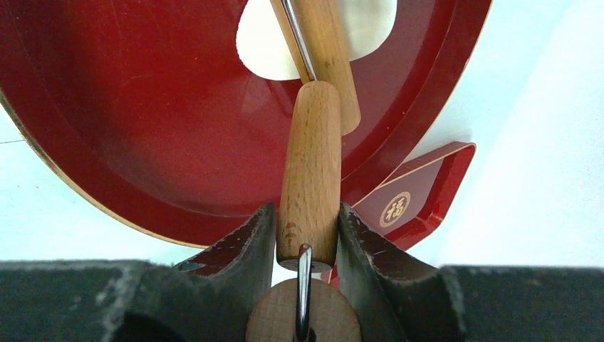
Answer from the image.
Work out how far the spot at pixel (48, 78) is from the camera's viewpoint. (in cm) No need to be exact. ~12 cm
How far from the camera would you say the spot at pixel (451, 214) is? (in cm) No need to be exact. ~56 cm
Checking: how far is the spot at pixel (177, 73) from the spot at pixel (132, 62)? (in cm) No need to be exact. ~2 cm
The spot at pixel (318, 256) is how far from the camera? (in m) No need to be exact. ~0.11 m
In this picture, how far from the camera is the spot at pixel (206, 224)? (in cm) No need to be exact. ~20 cm
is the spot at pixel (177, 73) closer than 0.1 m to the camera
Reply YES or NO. NO
